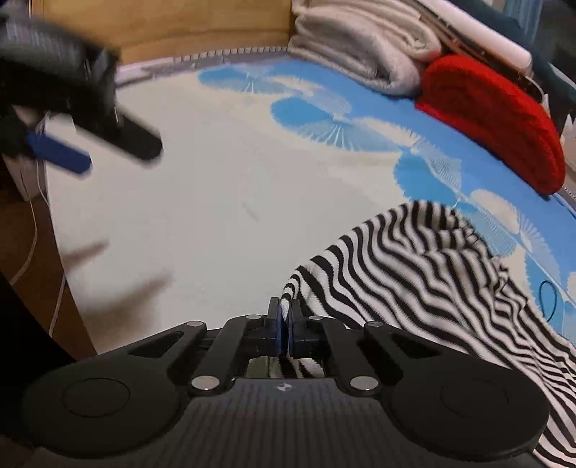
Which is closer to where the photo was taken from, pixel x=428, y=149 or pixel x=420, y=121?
Pixel x=428, y=149, by the look of it.
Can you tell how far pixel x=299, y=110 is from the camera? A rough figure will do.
I'd estimate 52 centimetres.
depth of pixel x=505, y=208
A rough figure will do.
I'd say 43 centimetres.
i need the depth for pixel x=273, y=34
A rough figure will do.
88 centimetres, roughly.
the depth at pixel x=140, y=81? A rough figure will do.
It's 56 centimetres away.
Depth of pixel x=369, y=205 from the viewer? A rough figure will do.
The camera is 34 centimetres from pixel x=369, y=205.
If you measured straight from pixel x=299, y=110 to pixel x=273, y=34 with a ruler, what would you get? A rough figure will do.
About 70 centimetres.
